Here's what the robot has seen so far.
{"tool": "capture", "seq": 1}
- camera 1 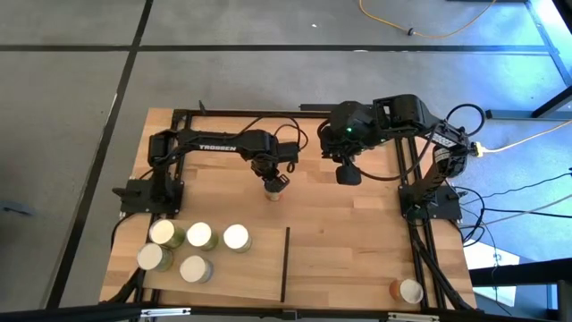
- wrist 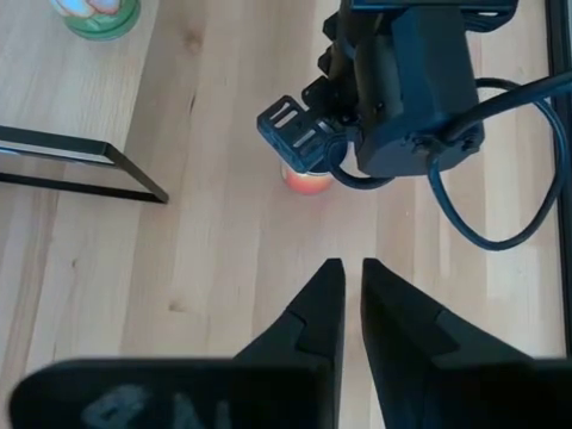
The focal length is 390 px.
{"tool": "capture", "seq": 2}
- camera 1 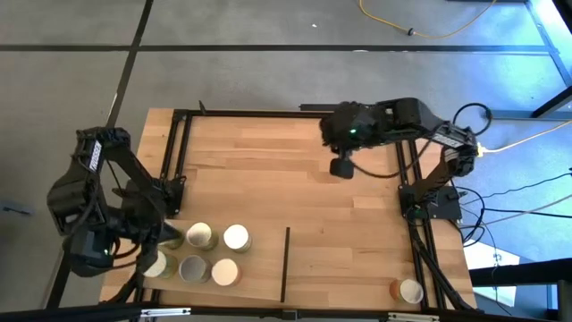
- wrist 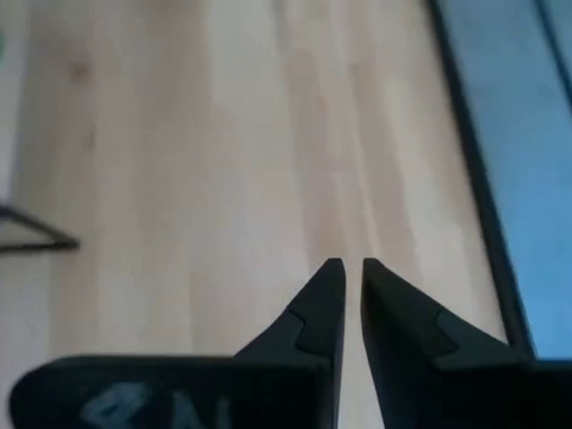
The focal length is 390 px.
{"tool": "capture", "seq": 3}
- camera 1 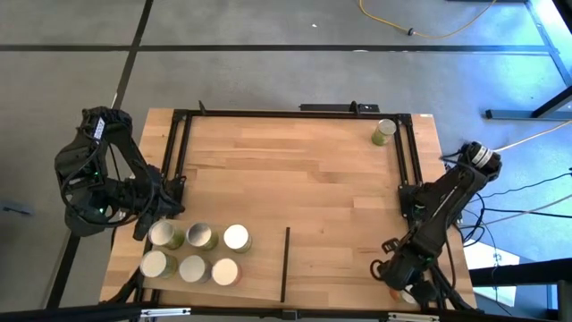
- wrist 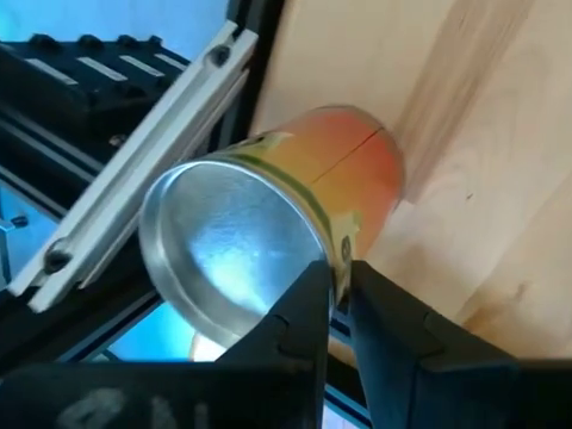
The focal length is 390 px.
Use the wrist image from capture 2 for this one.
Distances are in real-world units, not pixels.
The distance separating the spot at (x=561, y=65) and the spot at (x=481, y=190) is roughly 1.40 meters.
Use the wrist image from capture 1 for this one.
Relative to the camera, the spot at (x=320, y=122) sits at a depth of 0.29 meters.
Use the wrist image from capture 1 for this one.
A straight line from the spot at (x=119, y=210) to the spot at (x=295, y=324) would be 0.44 meters long.
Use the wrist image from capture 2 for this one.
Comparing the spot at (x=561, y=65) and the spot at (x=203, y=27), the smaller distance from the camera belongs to the spot at (x=203, y=27).
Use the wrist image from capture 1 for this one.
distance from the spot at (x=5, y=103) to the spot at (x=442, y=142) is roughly 0.34 meters
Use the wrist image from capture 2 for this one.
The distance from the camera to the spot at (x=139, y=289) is 0.43 meters.
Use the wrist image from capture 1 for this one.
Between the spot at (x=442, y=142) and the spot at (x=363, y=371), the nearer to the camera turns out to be the spot at (x=442, y=142).
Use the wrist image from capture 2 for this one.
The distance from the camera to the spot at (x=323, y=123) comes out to 0.52 meters.
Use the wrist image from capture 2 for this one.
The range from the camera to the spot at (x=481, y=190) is 0.52 meters.
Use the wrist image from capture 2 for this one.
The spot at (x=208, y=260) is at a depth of 0.45 meters.
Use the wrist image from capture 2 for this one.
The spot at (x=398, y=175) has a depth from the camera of 0.51 meters.
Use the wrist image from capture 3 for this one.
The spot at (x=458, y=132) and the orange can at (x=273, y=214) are 0.10 meters apart.
